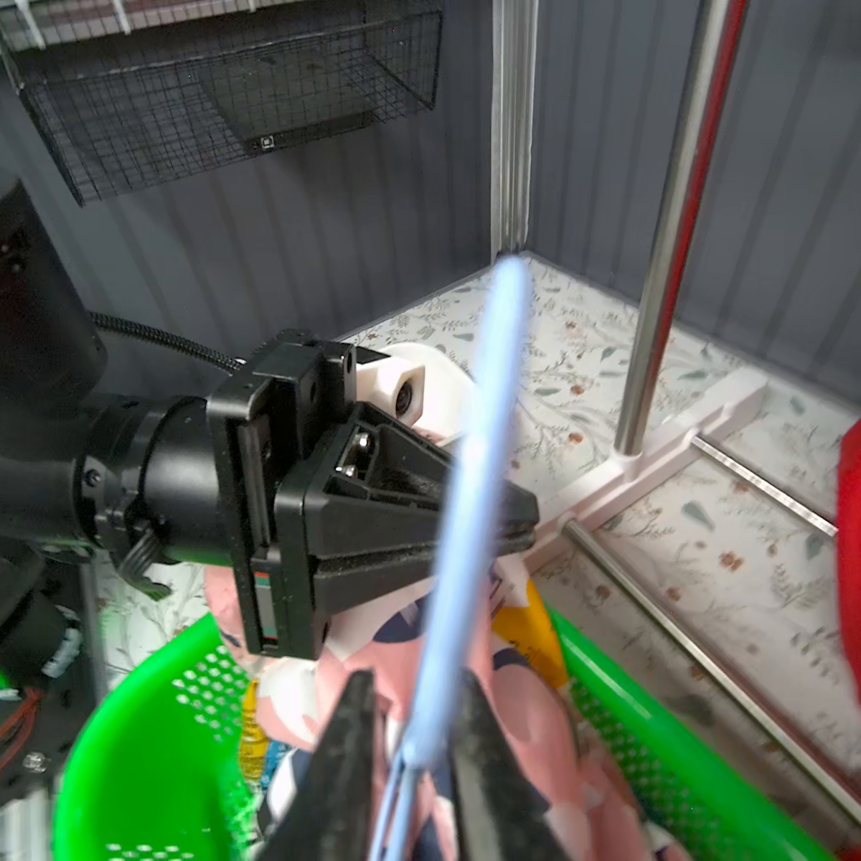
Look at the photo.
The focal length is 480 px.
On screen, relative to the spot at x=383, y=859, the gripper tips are higher.
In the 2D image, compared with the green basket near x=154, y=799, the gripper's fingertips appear higher.
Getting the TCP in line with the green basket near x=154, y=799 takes 15.5 cm to the left and 22.1 cm down.
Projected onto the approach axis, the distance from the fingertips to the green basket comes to 9.6 cm.
